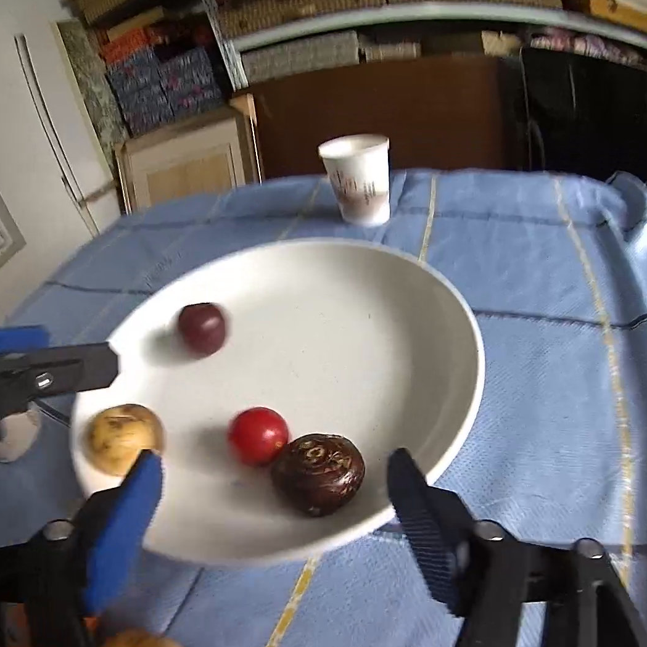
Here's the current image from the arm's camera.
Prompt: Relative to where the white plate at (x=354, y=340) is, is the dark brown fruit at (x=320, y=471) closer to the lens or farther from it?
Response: Closer

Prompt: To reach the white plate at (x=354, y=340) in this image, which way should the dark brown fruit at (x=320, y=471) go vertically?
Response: Up

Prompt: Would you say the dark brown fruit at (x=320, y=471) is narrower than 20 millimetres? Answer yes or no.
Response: No

